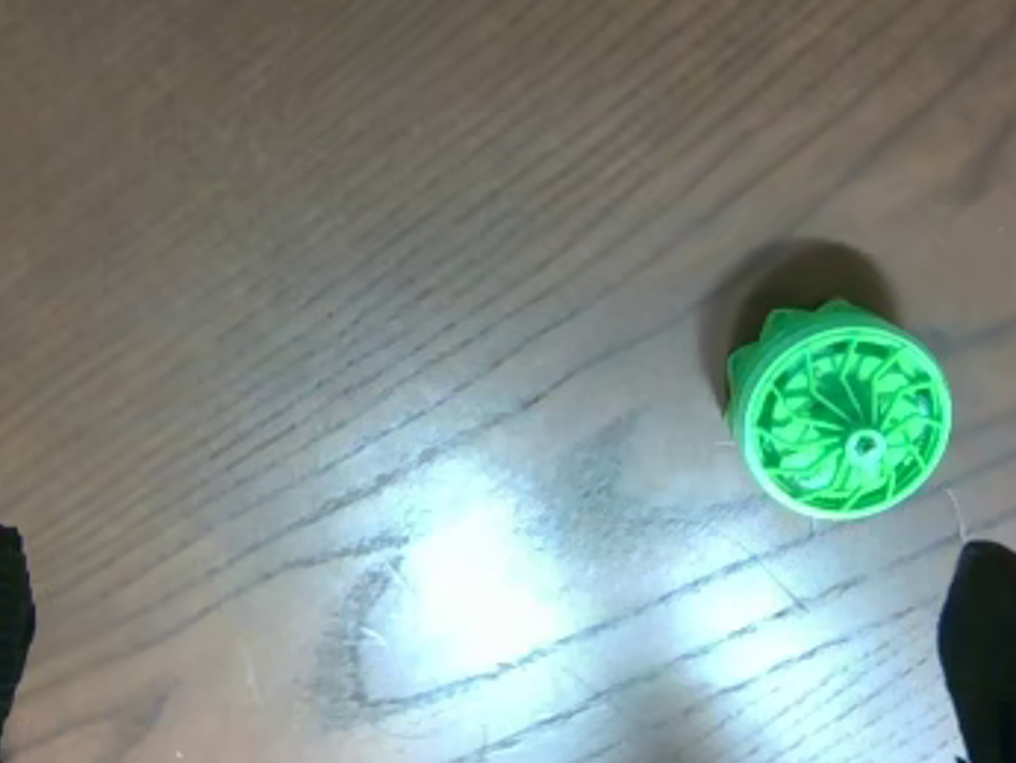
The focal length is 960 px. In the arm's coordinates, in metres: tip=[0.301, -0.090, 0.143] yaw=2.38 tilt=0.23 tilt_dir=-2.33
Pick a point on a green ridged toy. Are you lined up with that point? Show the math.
Green ridged toy: at (837, 381)
Going straight down, the gripper lands at: (476, 276)
Error right in the image ≈ 0.087 m
Error up in the image ≈ -0.020 m
Image right, in the arm's axes = (cos(yaw), sin(yaw)) = (cos(2.38), sin(2.38)) = (-0.724, 0.690)
Image up, in the arm's axes = (-sin(yaw), cos(yaw)) = (-0.690, -0.724)
Move = error right × image right + error up × image up = 0.087 × (-0.724, 0.690) + (-0.020) × (-0.690, -0.724) = (-0.049, 0.075) m
Target = tip + move = (0.301, -0.090) + (-0.049, 0.075) = (0.252, -0.015) m
Length of the move = √((-0.049)² + 0.075²) = 0.090 m
Lined up (within 0.02 m)? 0.090 ≥ 0.02, so no
